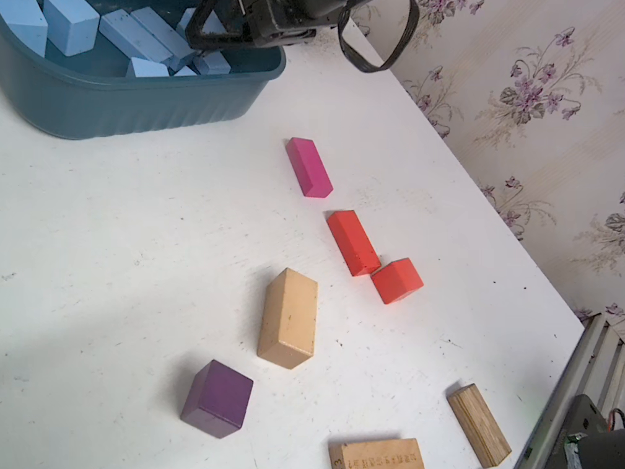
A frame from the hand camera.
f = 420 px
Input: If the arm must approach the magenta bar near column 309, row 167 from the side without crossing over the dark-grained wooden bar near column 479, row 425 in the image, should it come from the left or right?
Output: Left
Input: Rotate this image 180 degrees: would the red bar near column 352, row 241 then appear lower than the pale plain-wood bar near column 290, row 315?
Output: Yes
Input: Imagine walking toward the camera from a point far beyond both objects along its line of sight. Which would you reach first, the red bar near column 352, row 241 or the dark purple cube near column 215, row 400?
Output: The red bar
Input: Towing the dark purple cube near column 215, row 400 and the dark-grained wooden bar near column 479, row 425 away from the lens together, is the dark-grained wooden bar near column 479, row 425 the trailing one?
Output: No
